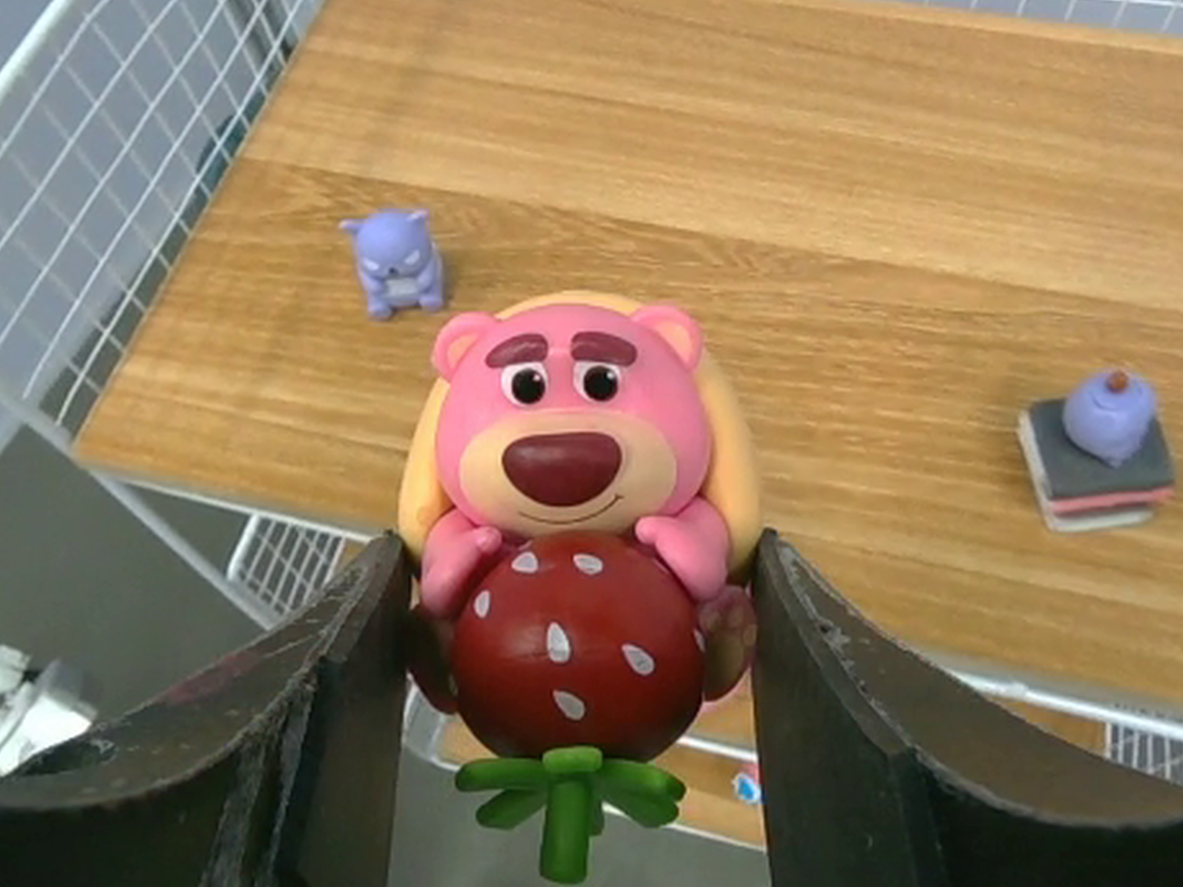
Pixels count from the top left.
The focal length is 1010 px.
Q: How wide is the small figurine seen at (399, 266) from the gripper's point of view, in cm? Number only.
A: 1.9
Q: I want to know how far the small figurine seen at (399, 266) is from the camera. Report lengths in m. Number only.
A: 0.235
